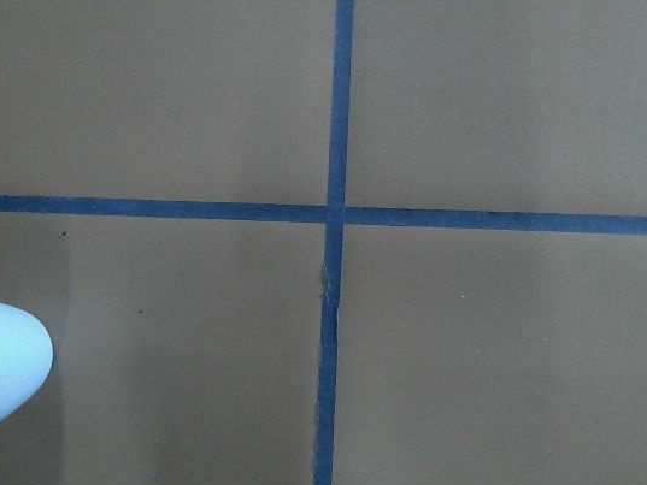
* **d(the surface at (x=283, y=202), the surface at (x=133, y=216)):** 8.8 centimetres
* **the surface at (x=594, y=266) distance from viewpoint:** 30.8 centimetres
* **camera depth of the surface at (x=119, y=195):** 32.5 centimetres
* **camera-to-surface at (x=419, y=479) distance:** 30.7 centimetres
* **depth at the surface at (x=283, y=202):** 31.9 centimetres
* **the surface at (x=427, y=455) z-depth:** 30.8 centimetres
